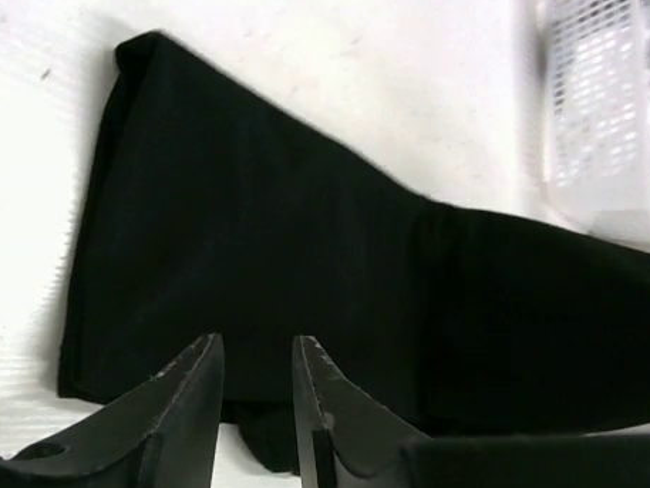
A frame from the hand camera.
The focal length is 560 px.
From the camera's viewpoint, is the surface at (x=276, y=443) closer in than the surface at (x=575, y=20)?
Yes

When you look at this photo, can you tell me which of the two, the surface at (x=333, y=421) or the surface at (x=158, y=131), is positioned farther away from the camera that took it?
The surface at (x=158, y=131)

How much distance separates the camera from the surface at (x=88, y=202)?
Approx. 8.5 inches

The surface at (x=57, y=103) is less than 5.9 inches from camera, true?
No

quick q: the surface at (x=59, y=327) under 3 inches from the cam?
No

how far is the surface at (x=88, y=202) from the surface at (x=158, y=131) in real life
Approx. 1.7 inches

